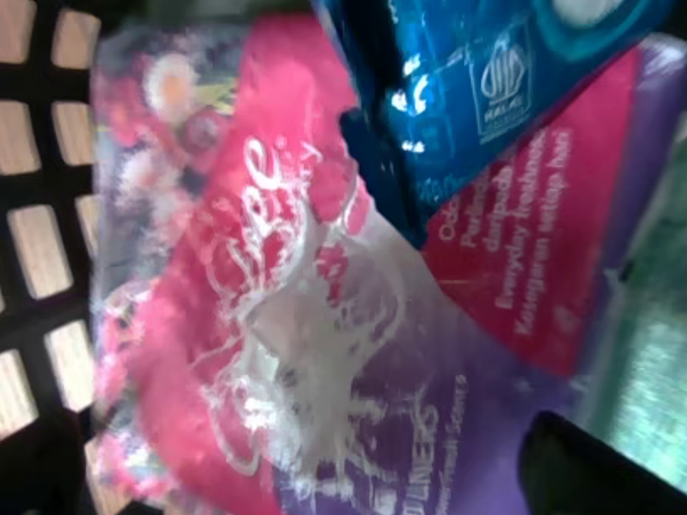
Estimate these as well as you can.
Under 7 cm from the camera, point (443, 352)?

No

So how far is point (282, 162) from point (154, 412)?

71 mm

